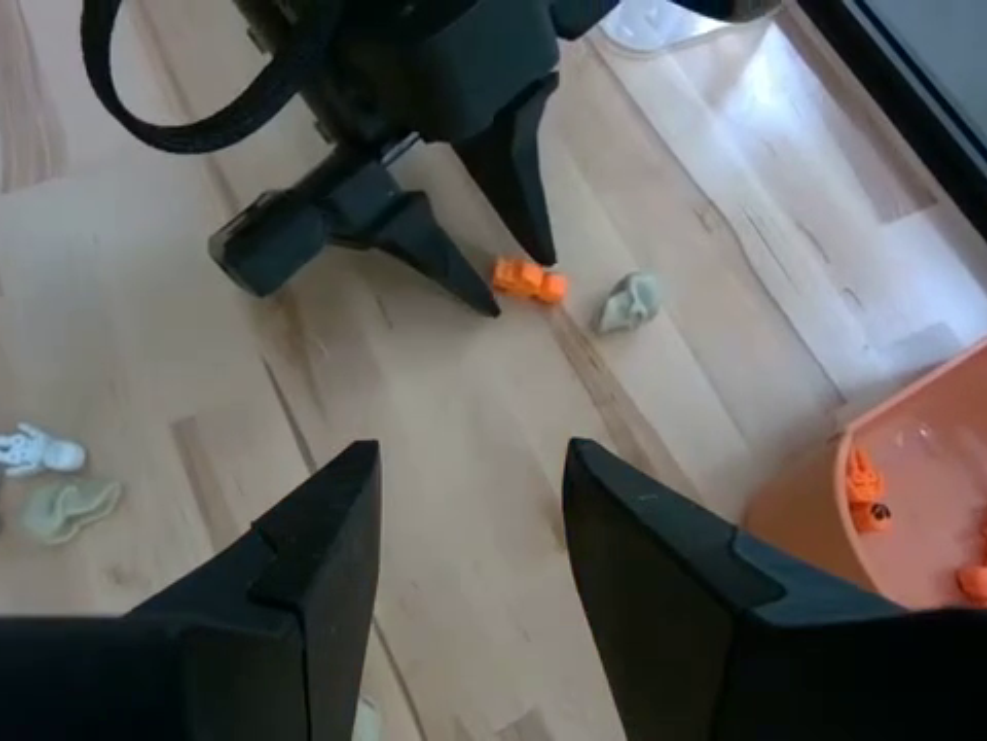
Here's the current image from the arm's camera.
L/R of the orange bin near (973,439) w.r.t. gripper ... right
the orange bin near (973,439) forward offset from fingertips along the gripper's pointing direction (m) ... 0.171
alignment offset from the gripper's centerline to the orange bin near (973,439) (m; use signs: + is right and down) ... 0.236, 0.080
